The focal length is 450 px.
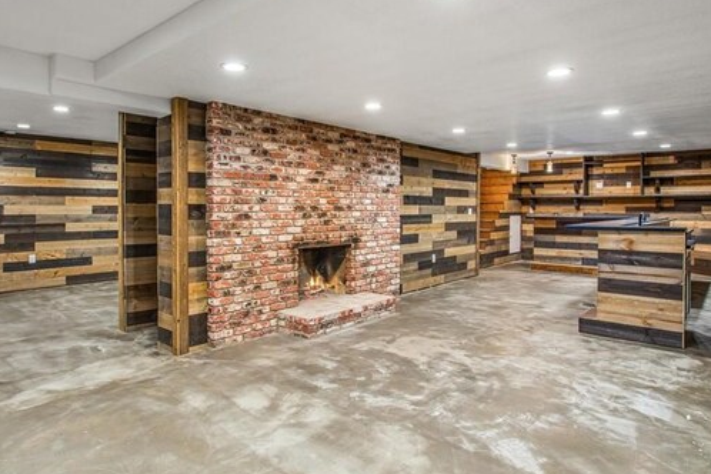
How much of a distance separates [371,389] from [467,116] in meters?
3.16

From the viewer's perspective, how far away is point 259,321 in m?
4.56

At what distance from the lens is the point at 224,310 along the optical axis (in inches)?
167

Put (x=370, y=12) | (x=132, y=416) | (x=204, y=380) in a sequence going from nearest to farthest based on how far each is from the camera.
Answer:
(x=370, y=12) < (x=132, y=416) < (x=204, y=380)

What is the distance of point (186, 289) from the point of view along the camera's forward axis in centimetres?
402

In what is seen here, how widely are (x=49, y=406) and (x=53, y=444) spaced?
1.92 feet

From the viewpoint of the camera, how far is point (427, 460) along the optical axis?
2386 mm

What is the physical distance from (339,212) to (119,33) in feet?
10.4

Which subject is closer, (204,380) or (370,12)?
(370,12)

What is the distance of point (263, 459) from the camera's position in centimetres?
237

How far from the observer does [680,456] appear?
2488mm

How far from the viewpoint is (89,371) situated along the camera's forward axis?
3534 mm

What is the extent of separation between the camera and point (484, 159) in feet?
29.3

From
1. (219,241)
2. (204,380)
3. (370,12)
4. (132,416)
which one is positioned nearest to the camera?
(370,12)

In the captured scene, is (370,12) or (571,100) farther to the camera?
(571,100)

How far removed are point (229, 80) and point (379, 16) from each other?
1569 millimetres

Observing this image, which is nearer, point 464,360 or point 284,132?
point 464,360

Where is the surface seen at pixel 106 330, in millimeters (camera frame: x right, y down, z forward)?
(-2608, 970, 4655)

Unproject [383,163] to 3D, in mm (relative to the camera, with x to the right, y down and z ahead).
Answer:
(374, -1023, 6193)

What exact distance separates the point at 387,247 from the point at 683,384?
3586 mm

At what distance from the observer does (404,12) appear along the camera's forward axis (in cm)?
226

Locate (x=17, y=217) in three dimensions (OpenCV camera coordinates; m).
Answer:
(-4.78, -0.28, 6.18)

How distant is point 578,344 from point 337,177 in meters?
3.09
